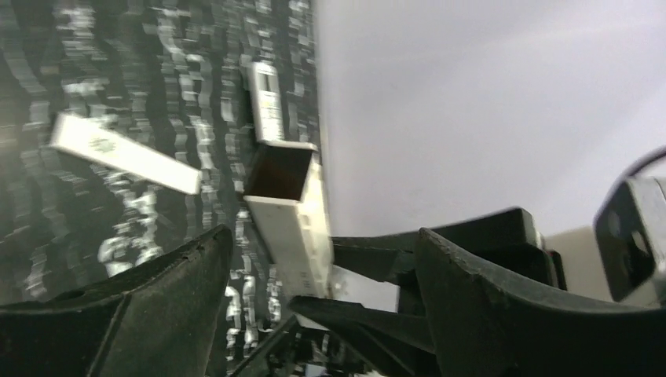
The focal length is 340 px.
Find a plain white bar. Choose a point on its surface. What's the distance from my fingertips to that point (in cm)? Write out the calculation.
Where the fingertips would meet: pixel (321, 232), depth ~ 14.9 cm
Plain white bar: pixel (82, 139), depth ~ 27.1 cm
Ahead = object depth - fingertip depth = 27.1 - 14.9 = 12.2 cm
Right of the fingertips ~ -19.6 cm
Down from the fingertips ~ -6.0 cm
Total distance = sqrt(ahead**2 + right**2 + down**2) = sqrt(12.2**2 + (-19.6)**2 + (-6.0)**2) = 23.9 cm
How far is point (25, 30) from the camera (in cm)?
23.8
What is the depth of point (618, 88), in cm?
62.1
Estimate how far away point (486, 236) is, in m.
0.174
